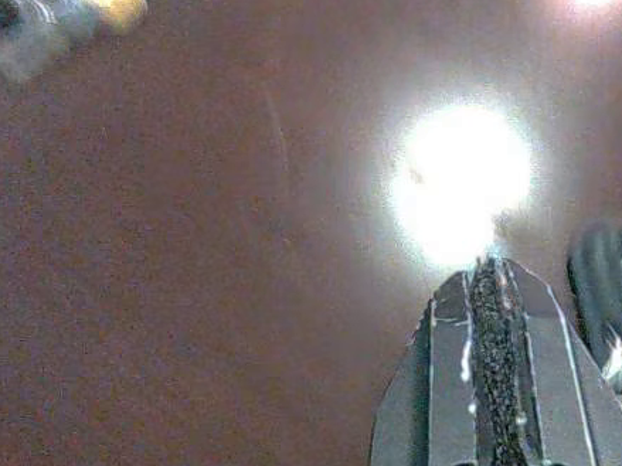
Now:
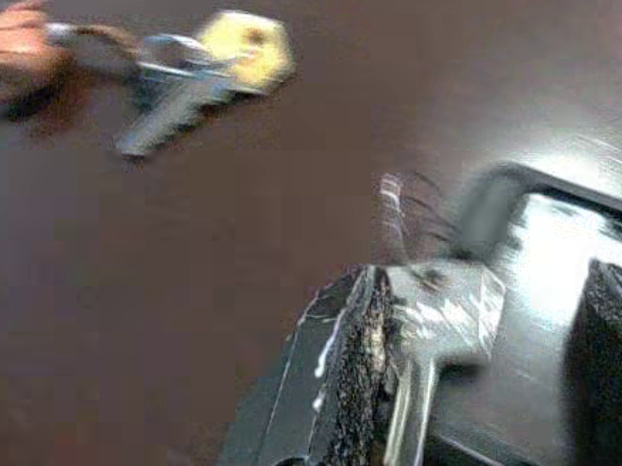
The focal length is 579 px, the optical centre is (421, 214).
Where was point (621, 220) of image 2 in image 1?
moved
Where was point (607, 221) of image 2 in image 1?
moved
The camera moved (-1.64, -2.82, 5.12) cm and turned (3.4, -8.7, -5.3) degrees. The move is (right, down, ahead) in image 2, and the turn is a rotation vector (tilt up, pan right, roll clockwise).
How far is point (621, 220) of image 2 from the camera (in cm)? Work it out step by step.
Match in image 1: it moved, so can't triangulate
Estimated depth ≈ 12.9 cm
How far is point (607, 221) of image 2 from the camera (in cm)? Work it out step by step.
Match in image 1: it moved, so can't triangulate
Estimated depth ≈ 12.9 cm
